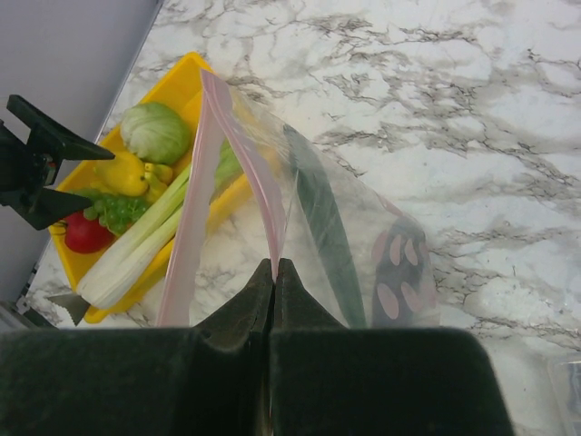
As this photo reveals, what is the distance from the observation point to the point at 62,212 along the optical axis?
462mm

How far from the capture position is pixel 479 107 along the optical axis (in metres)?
0.433

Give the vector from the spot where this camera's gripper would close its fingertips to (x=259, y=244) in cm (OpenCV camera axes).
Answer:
(-4.1, 1.5, 35.2)

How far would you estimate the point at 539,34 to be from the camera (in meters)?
0.425

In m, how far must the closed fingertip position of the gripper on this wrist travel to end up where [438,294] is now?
0.315

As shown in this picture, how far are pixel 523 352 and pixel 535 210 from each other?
15.2 centimetres

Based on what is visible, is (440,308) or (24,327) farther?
(24,327)

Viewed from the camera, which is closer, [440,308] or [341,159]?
[440,308]

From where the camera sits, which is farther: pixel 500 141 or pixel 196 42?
pixel 196 42

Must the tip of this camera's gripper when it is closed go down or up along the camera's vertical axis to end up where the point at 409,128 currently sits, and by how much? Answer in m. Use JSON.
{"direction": "up", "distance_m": 0.138}

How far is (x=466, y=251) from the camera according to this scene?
404 mm

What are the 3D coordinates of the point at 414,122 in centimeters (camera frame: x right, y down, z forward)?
(15.7, -12.6, 45.8)

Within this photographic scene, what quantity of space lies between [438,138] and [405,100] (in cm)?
7.1

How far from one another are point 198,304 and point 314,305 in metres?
0.458

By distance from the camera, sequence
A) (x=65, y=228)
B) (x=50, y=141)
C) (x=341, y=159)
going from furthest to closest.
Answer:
1. (x=65, y=228)
2. (x=341, y=159)
3. (x=50, y=141)

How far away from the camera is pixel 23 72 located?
1.927 ft

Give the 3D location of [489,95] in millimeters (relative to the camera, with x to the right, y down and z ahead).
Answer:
(241, -151, 431)

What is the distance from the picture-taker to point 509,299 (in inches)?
14.88

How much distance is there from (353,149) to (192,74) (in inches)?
11.49

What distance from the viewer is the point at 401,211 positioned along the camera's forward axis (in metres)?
0.439

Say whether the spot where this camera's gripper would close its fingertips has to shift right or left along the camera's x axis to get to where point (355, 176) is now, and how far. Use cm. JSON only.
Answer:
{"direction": "right", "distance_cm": 8.8}

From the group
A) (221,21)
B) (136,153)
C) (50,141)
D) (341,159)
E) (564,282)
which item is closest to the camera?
(564,282)

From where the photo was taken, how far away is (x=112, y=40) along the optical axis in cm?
69.3

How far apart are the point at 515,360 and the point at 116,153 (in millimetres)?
562

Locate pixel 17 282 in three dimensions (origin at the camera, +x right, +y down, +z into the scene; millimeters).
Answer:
(-538, 121, 688)

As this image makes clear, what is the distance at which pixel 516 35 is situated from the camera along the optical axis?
0.435 m
